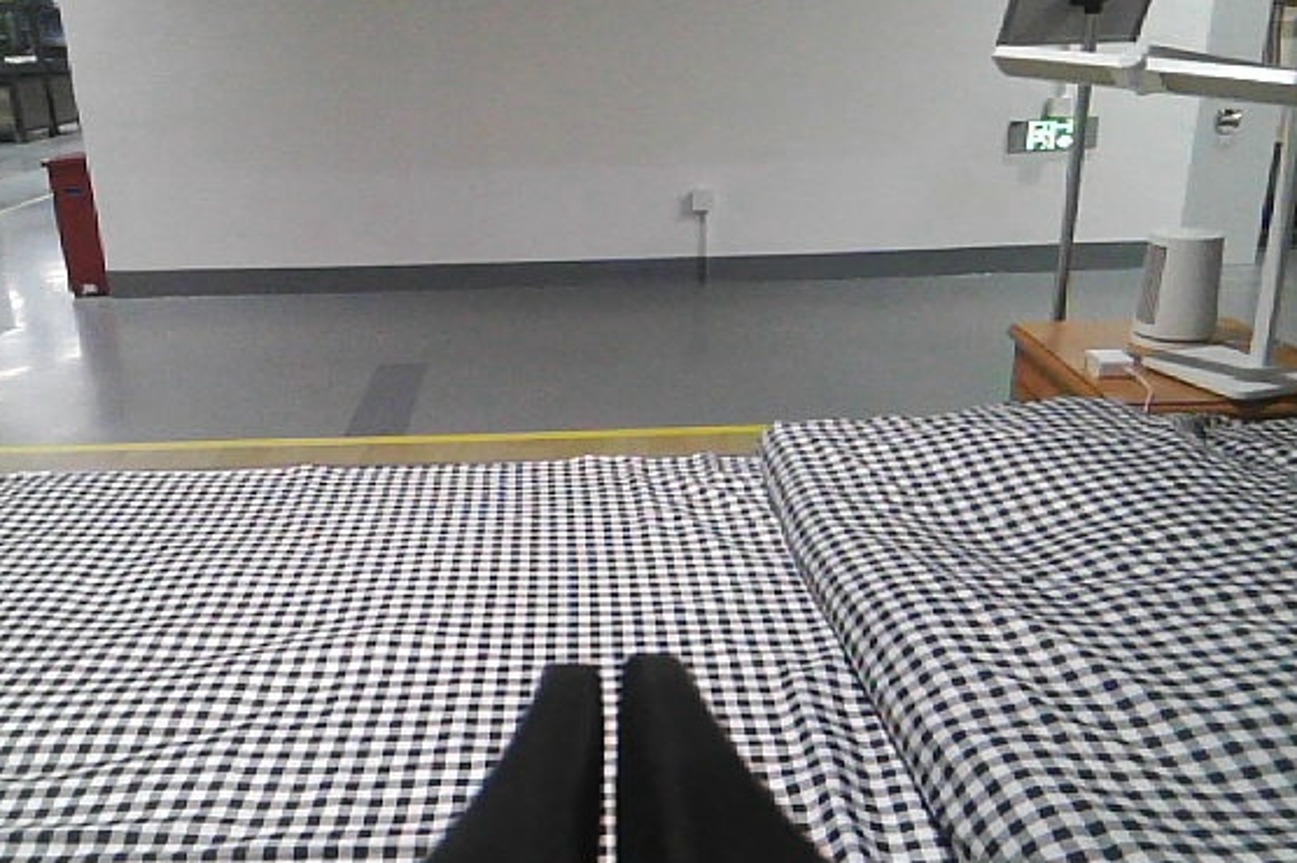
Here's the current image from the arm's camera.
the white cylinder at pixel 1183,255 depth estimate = 181.3 centimeters.
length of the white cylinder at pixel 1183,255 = 17.8 centimeters.
